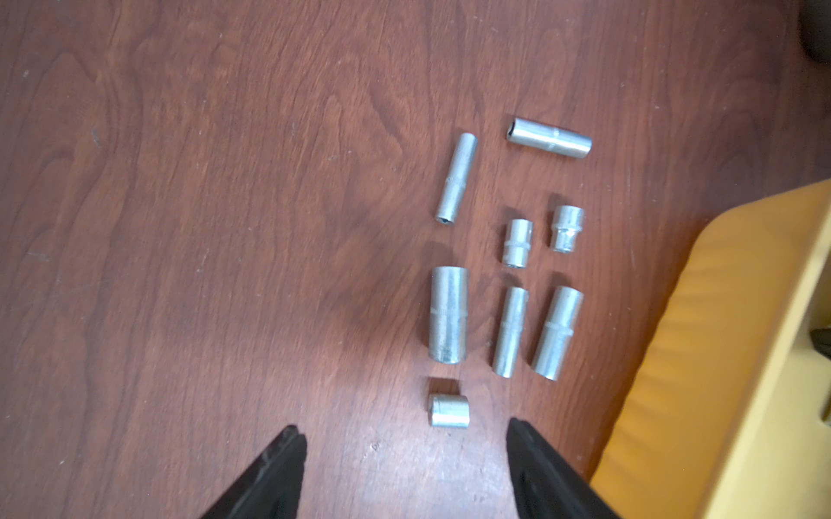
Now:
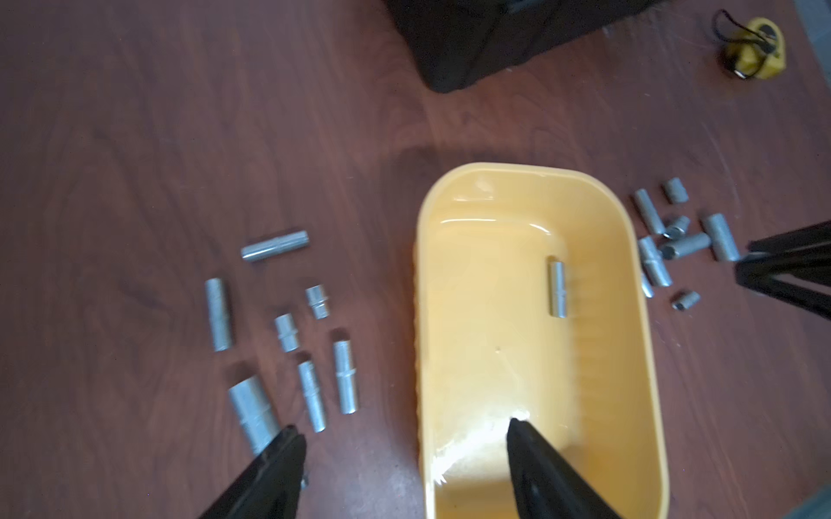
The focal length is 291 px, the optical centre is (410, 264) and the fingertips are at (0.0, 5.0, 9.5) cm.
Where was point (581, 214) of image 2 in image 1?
out of view
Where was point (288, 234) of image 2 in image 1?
[568, 132]
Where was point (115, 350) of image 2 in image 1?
[338, 158]
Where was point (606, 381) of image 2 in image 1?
out of view
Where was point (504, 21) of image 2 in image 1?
out of view
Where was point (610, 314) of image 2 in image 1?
out of view
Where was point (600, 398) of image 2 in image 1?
out of view
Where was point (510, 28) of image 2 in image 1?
out of view
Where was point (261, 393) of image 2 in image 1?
[465, 294]
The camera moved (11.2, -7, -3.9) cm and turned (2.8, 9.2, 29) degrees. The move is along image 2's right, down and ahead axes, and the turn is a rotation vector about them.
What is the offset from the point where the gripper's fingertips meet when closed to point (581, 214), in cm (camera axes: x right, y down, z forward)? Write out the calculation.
Match in image 1: out of view, so can't triangulate
Depth by eye ≈ 24.4 cm
Right of the camera ≈ 14.3 cm
Down from the camera ≈ -3.9 cm
From the fingertips = (right, down, depth) - fingertips = (14.3, -3.9, 24.4) - (0.0, 5.0, 9.5) = (14.3, -8.9, 14.9) cm
Is that point where the fingertips would close? no
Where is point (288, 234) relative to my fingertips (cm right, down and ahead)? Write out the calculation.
Match in image 1: (568, 132)
Lens distortion: small
With the camera's turn undone = (568, 132) rotated by (-2.8, -9.2, -29) degrees = (439, 110)
Parallax in x = 439 - 288 = 151 px
Pixels from centre = 439 - 410 = 29 px
Depth = (focal length * move right - pixels from centre * move ahead) / parallax = (291 * 11.2 - 29 * (-3.9)) / 151 = (3259.2 - (-113.1)) / 151 = 3372.3 / 151 = 22.3 cm
Right of the camera = (x - centre x) * depth / focal length = (288 - 410) * 22.3 / 291 = -9.3 cm
Down from the camera = (y - centre y) * depth / focal length = (234 - 264) * 22.3 / 291 = -2.3 cm
From the fingertips = (right, down, depth) - fingertips = (-9.3, -2.3, 22.3) - (0.0, 5.0, 9.5) = (-9.3, -7.3, 12.8) cm
Is that point where the fingertips would close? no
